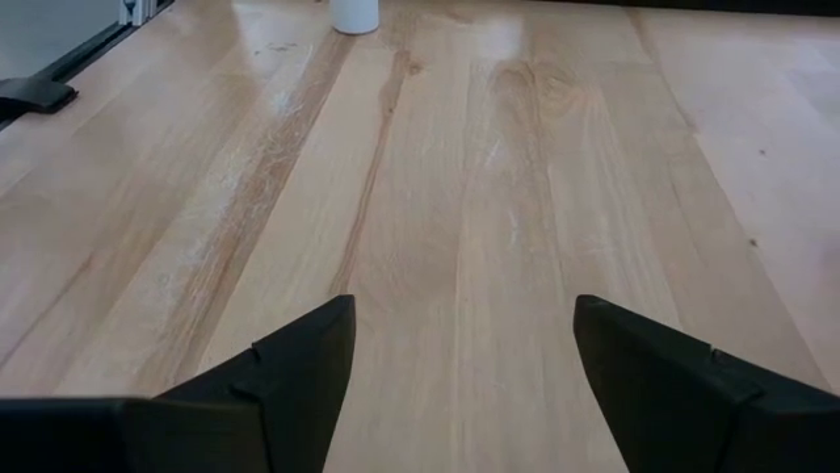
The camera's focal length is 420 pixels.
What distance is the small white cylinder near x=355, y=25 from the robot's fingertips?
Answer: The fingertips are 31.0 cm from the small white cylinder near x=355, y=25.
